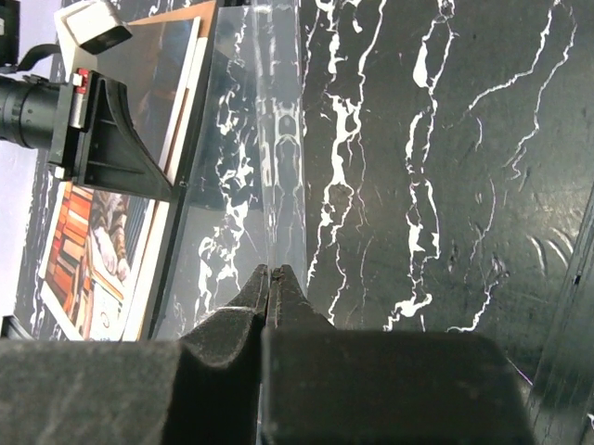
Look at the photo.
Check: the point at x=149, y=262 nearer than 20cm to camera? Yes or no?
Answer: No
Is the point at x=424, y=216 in excess of 9.4cm from the lens? Yes or no?
Answer: Yes
How far away from the viewer does the point at x=13, y=164 sit? No need to be exact. Tell me briefly.
Answer: Its depth is about 73cm.
Checking: how far is the point at x=556, y=387 from my camera right now? No need to be exact. Tell me briefly.
Answer: Its depth is about 17cm.
Distance from the point at x=556, y=387 to the point at x=149, y=262? No need to be exact. Tell me briefly.
Answer: It's about 36cm.
